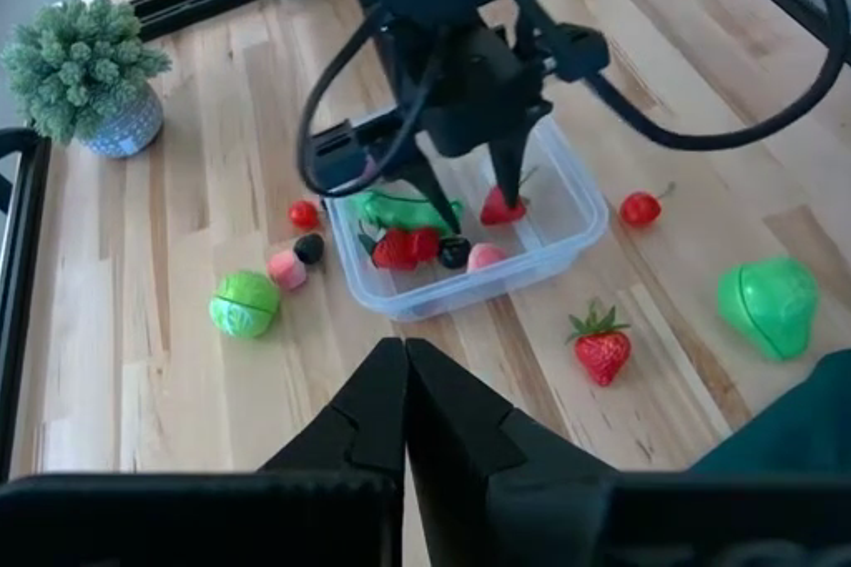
Would the small red cherry located at (639, 210) have a bigger row number than the strawberry located at (600, 350) in an image array where row 0 is the top? -> No.
If the green ball located at (245, 303) drifted to the right in the image, would it gain clearance from the strawberry located at (600, 350)? -> No.
Would pushing the green ball located at (245, 303) away from the small red cherry located at (639, 210) send it rightward in this image? -> No.
